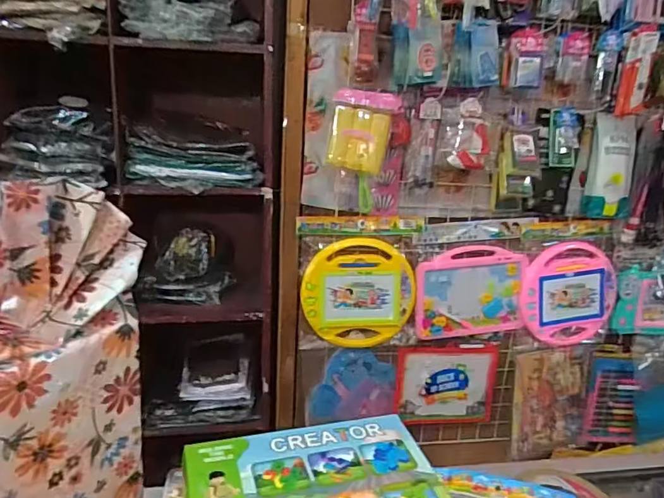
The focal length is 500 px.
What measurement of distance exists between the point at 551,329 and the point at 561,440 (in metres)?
0.354

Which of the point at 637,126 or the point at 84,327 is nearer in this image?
the point at 84,327

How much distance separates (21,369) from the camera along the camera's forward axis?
0.814ft

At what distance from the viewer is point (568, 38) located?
43.65 inches

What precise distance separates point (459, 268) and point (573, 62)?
535mm

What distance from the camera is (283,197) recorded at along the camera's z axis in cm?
120.8

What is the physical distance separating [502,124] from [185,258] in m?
0.860

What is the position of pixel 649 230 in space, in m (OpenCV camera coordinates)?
(0.779, -0.044, 1.225)

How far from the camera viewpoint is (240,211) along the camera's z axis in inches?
58.16

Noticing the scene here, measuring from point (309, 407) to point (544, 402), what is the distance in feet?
2.182

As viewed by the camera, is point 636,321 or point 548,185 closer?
point 548,185

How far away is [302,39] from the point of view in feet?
3.642

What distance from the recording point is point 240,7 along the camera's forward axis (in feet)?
3.583

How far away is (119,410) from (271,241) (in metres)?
0.952

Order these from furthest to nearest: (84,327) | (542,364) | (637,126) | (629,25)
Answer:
(542,364) > (637,126) > (629,25) > (84,327)

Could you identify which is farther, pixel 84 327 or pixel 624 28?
pixel 624 28

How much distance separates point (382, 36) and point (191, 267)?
0.736 m

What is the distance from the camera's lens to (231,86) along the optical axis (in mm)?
1377

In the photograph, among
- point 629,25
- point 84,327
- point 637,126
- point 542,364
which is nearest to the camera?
point 84,327

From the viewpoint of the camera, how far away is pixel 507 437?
1.458m

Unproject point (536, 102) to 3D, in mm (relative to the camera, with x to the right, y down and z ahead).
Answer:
(497, -356, 1217)

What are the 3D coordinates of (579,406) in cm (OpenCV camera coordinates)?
(71.1, 45.2, 143.5)

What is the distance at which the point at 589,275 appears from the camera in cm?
131.5
